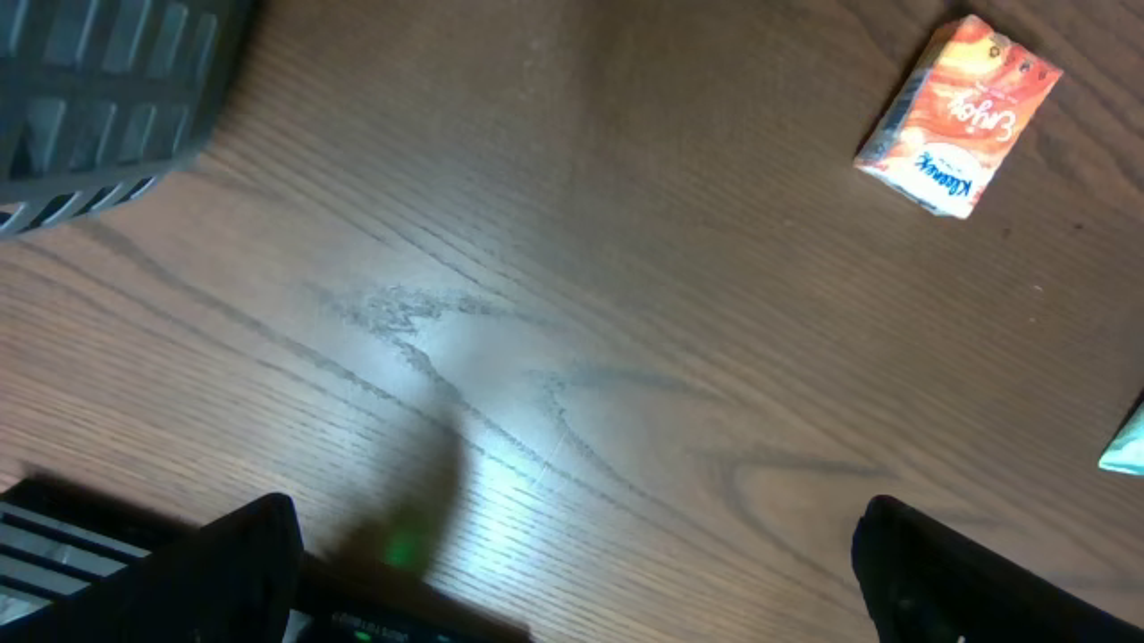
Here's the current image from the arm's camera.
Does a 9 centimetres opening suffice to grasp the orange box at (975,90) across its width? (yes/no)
yes

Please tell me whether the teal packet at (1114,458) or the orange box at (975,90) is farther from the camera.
teal packet

